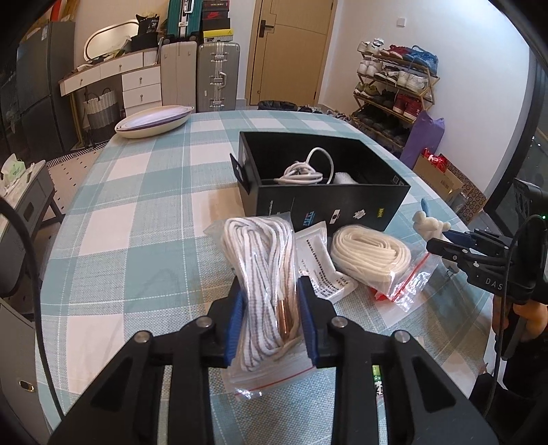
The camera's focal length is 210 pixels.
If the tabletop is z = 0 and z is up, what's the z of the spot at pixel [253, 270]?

0.064 m

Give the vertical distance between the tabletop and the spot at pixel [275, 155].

0.042 m

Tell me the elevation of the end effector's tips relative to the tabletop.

0.048 m

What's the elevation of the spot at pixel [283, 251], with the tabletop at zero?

0.060 m

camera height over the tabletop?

0.165 m

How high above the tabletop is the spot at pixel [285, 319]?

0.051 m

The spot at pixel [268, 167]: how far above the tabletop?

0.023 m

